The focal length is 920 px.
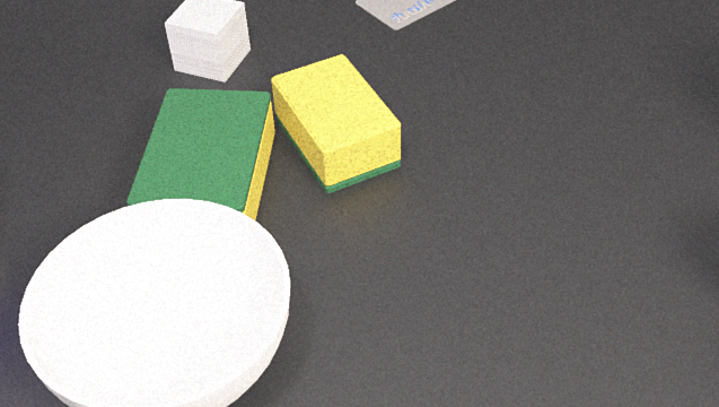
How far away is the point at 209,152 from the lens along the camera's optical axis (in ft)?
1.942

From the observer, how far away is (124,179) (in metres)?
0.631

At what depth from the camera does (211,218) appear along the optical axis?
0.532m

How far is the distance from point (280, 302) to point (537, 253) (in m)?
0.172

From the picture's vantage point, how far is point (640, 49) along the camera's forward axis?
0.716m

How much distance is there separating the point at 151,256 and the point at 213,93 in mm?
141

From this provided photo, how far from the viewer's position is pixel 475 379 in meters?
0.511

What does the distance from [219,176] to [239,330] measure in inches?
4.02

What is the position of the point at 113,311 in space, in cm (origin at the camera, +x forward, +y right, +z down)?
(53.5, -14.2, 6.2)

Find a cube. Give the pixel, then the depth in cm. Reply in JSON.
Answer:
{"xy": [208, 36], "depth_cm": 67.4}

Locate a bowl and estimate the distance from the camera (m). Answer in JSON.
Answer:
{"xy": [157, 313], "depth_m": 0.543}

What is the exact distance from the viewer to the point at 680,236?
579mm

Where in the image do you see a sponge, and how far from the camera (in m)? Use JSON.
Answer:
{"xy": [208, 149], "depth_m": 0.593}

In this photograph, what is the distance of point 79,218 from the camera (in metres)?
0.606

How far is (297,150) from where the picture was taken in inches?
25.33

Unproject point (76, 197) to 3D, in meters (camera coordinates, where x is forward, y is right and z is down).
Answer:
(0.620, -0.190, -0.004)
